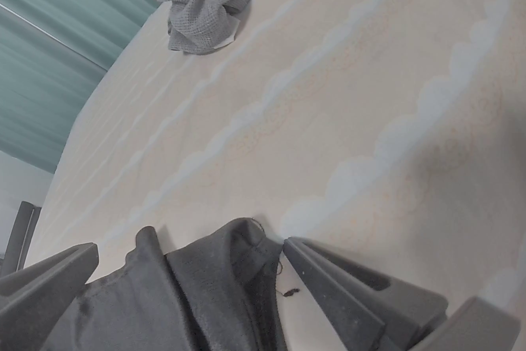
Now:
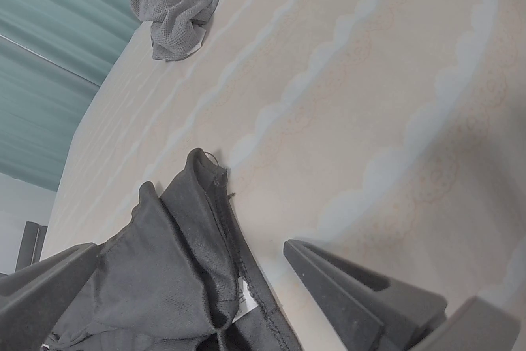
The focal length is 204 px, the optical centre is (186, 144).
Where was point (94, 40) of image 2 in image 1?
[105, 22]
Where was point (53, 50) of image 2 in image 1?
[62, 29]
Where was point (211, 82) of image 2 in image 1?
[251, 94]
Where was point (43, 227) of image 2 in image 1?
[37, 209]
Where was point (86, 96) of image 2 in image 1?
[92, 80]
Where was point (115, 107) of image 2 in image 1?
[118, 99]
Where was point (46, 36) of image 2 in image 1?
[55, 14]
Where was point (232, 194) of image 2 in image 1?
[277, 287]
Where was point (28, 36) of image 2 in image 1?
[37, 13]
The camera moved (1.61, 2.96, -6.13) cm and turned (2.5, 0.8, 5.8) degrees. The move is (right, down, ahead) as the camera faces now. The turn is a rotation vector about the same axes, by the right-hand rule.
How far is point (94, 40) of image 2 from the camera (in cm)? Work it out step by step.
Match in image 1: (105, 22)
Lens distortion: too large to triangulate
Estimated depth ≈ 129.8 cm
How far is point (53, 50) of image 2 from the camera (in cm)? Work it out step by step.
Match in image 1: (62, 29)
Lens distortion: too large to triangulate
Estimated depth ≈ 126.7 cm
